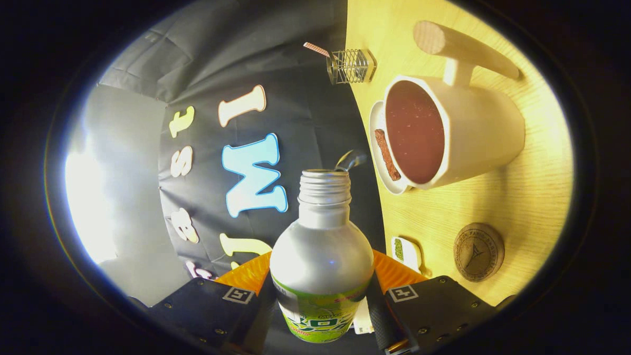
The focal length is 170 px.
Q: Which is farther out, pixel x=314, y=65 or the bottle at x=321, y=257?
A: Pixel x=314, y=65
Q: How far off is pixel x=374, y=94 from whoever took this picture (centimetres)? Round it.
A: 40 cm
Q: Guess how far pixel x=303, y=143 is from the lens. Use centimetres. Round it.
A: 61 cm
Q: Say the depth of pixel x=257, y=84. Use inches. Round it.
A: 26 in
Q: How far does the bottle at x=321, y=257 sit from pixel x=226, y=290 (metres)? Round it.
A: 0.06 m
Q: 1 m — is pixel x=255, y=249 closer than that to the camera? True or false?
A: True
